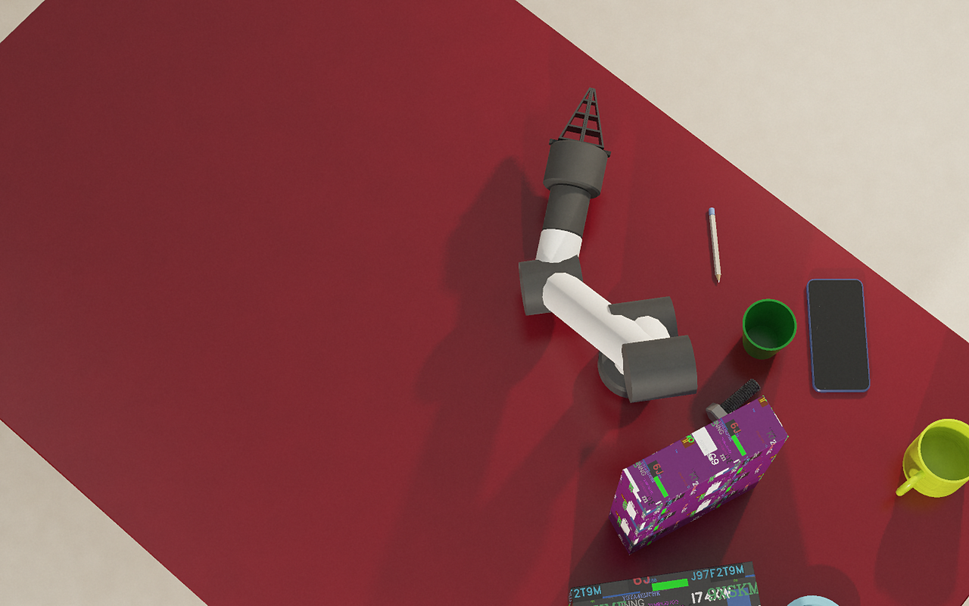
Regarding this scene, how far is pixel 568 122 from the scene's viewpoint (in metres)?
2.359

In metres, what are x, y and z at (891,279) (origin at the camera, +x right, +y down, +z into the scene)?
(0.750, -0.043, 3.182)

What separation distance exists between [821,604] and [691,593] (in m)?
0.190

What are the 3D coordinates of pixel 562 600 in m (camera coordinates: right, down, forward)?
(0.102, 0.388, 2.254)

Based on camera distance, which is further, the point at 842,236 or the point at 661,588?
the point at 842,236

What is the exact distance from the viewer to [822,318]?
2364 mm

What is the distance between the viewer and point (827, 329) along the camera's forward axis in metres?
2.359

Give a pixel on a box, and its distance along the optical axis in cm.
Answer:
(696, 474), 201.7 cm

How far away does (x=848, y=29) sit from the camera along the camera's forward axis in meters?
3.343

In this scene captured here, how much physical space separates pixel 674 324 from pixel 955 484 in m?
0.426

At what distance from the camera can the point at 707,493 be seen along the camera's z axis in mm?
2120

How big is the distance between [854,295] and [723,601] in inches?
19.29

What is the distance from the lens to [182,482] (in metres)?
2.307

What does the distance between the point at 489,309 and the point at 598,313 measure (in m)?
0.245

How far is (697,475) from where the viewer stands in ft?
6.618

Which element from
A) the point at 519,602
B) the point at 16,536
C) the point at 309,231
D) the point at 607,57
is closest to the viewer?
the point at 519,602

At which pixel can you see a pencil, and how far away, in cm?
(715,243), 240.1 cm

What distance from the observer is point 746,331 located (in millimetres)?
2354

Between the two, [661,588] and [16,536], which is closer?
[661,588]
